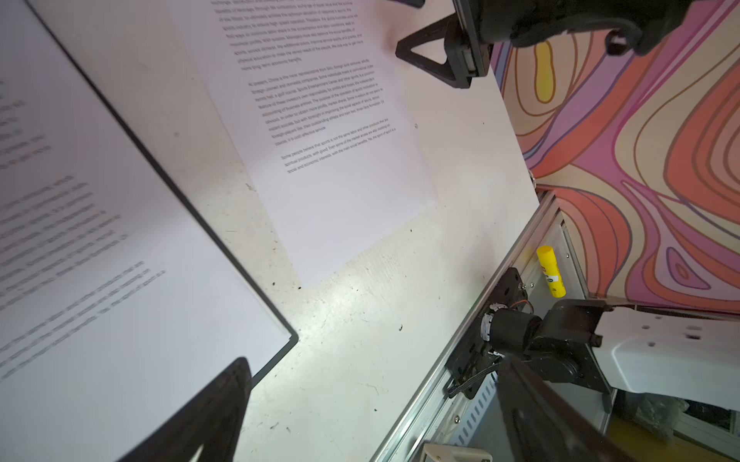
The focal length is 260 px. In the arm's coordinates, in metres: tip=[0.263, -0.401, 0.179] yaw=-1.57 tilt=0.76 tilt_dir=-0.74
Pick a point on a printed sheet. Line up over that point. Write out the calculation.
Printed sheet: at (80, 247)
Spot straight below the gripper: (269, 298)
Gap right in the image ~ -0.121 m
Gap up in the image ~ 0.043 m
Image right, in the arm's axes = (cos(yaw), sin(yaw)) = (cos(-1.57), sin(-1.57)) = (0.001, -1.000)
Image up, in the arm's axes = (-sin(yaw), cos(yaw)) = (1.000, 0.001)
Move = gap right * image right + gap up * image up = -0.121 * (0.001, -1.000) + 0.043 * (1.000, 0.001) = (0.043, 0.121) m
New position = tip + move = (0.263, -0.401) + (0.043, 0.121) = (0.306, -0.280) m
Distance to move = sqrt(0.043**2 + 0.121**2) = 0.128 m
Lined up to begin with (within 0.02 m)? 0.128 >= 0.02, so no
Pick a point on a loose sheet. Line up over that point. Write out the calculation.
Loose sheet: at (332, 171)
Spot straight below the gripper: (269, 298)
Gap right in the image ~ 0.058 m
Gap up in the image ~ 0.117 m
Image right, in the arm's axes = (cos(yaw), sin(yaw)) = (cos(-1.57), sin(-1.57)) = (0.001, -1.000)
Image up, in the arm's axes = (-sin(yaw), cos(yaw)) = (1.000, 0.001)
Move = gap right * image right + gap up * image up = 0.058 * (0.001, -1.000) + 0.117 * (1.000, 0.001) = (0.117, -0.058) m
New position = tip + move = (0.263, -0.401) + (0.117, -0.058) = (0.380, -0.459) m
Distance to move = sqrt(0.117**2 + (-0.058)**2) = 0.131 m
Lined up to begin with (within 0.02 m)? 0.131 >= 0.02, so no
